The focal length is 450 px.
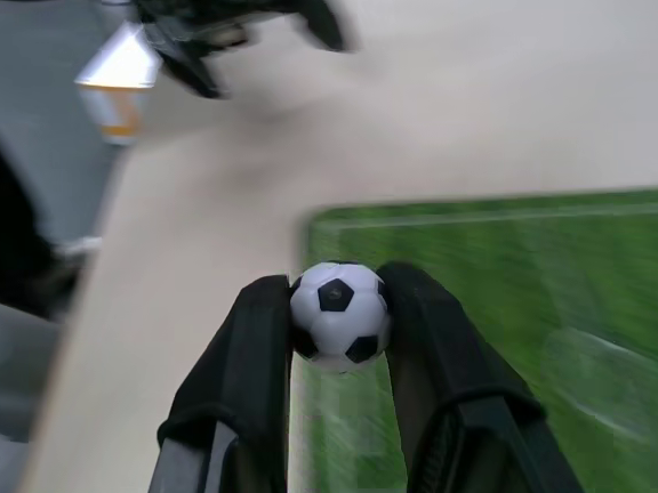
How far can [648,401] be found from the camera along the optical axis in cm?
17.0

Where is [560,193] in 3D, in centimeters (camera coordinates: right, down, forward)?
(12.2, -2.8, 24.1)

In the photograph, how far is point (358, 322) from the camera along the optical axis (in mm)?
82

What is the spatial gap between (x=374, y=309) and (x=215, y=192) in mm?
183

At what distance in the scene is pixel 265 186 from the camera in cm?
25.2

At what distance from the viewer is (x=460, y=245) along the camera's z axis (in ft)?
0.729

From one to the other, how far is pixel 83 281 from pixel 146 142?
4.11 inches

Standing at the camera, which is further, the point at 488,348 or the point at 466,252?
the point at 466,252

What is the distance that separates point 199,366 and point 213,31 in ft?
0.780

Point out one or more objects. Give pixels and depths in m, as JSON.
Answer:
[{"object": "soccer ball", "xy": [342, 317], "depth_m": 0.082}]

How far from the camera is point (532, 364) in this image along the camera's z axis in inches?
7.16

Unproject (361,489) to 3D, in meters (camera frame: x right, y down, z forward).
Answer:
(0.012, 0.087, 0.160)

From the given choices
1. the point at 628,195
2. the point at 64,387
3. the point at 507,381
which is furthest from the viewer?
the point at 628,195

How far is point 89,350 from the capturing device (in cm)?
18.6

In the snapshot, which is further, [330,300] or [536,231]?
[536,231]

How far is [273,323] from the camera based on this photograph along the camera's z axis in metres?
0.073

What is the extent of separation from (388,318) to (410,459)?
0.084 ft

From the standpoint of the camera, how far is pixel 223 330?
73 mm
